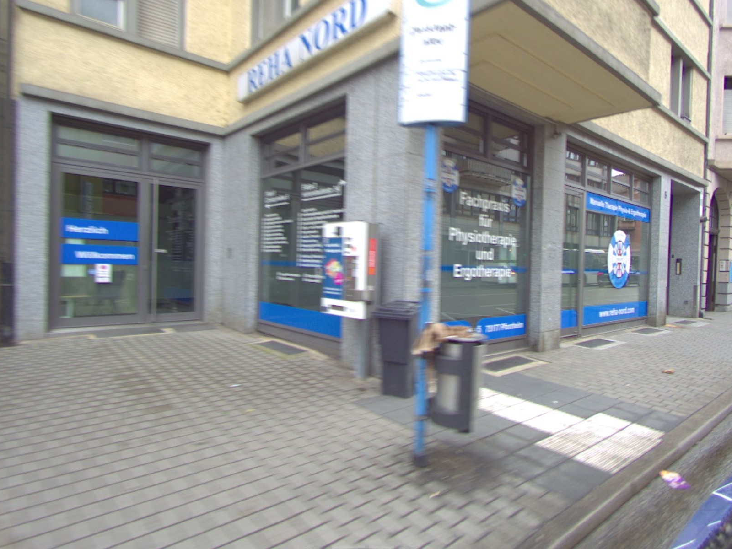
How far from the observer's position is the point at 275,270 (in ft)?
26.0

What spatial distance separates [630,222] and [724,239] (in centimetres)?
696

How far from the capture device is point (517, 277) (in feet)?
22.7

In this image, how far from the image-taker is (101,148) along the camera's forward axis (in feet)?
24.9

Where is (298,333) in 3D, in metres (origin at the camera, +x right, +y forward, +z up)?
(-1.05, 7.10, -0.88)

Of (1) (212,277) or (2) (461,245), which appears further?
(1) (212,277)

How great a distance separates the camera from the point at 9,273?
6.72 meters

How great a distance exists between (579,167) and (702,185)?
6.94 metres

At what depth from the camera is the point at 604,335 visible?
28.5ft

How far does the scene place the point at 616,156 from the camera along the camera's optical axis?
8945 millimetres

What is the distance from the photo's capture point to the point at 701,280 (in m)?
12.7

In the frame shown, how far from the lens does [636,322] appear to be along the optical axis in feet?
33.3

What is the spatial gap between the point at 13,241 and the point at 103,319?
5.62 ft

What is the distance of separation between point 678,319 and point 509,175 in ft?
26.0

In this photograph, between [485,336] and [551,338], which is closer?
[485,336]

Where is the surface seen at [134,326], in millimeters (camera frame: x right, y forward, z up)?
(-4055, 7944, -885)

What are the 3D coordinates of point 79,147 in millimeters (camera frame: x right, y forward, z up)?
(-4712, 7407, 2014)

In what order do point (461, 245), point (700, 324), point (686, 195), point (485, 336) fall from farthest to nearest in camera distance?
point (686, 195) > point (700, 324) > point (485, 336) > point (461, 245)

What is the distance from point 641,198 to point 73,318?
1201cm

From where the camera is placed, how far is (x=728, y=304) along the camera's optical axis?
1509 centimetres

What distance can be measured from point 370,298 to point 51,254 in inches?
219

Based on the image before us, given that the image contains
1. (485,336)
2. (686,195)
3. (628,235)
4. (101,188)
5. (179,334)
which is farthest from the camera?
(101,188)
